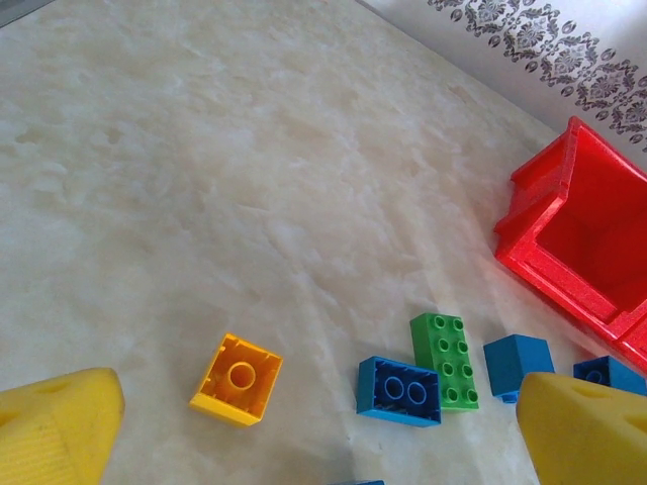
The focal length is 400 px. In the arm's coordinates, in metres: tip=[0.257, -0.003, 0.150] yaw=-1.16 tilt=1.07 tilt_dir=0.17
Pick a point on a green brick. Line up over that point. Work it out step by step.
Green brick: pixel (439, 335)
Spot straight below the gripper: (207, 446)
Gap right in the image: about 0.142 m
Gap up in the image: about 0.073 m
Image right, in the arm's axes = (cos(yaw), sin(yaw)) = (cos(-1.16), sin(-1.16)) = (0.399, -0.917)
Image up, in the arm's axes = (-sin(yaw), cos(yaw)) = (0.917, 0.399)
Move = gap right * image right + gap up * image up = 0.142 * (0.399, -0.917) + 0.073 * (0.917, 0.399) = (0.124, -0.101) m
Goal = tip + move = (0.257, -0.003) + (0.124, -0.101) = (0.381, -0.104) m
Length of the move = sqrt(0.124^2 + (-0.101)^2) = 0.160 m
Lined up already (within 0.02 m)? 0.160 >= 0.02, so no
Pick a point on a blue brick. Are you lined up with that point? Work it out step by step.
Blue brick: pixel (400, 393)
Spot straight below the gripper: (207, 446)
Gap right in the image: about 0.105 m
Gap up in the image: about 0.032 m
Image right, in the arm's axes = (cos(yaw), sin(yaw)) = (cos(-1.16), sin(-1.16)) = (0.399, -0.917)
Image up, in the arm's axes = (-sin(yaw), cos(yaw)) = (0.917, 0.399)
Move = gap right * image right + gap up * image up = 0.105 * (0.399, -0.917) + 0.032 * (0.917, 0.399) = (0.071, -0.084) m
Goal = tip + move = (0.257, -0.003) + (0.071, -0.084) = (0.328, -0.087) m
Length of the move = sqrt(0.071^2 + (-0.084)^2) = 0.110 m
Lined up (within 0.02 m)? 0.110 >= 0.02, so no
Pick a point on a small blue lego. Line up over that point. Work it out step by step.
Small blue lego: pixel (605, 371)
Spot straight below the gripper: (207, 446)
Gap right in the image: about 0.296 m
Gap up in the image: about 0.064 m
Image right, in the arm's axes = (cos(yaw), sin(yaw)) = (cos(-1.16), sin(-1.16)) = (0.399, -0.917)
Image up, in the arm's axes = (-sin(yaw), cos(yaw)) = (0.917, 0.399)
Move = gap right * image right + gap up * image up = 0.296 * (0.399, -0.917) + 0.064 * (0.917, 0.399) = (0.177, -0.246) m
Goal = tip + move = (0.257, -0.003) + (0.177, -0.246) = (0.434, -0.249) m
Length of the move = sqrt(0.177^2 + (-0.246)^2) = 0.303 m
Lined up already (within 0.02 m)? 0.303 >= 0.02, so no
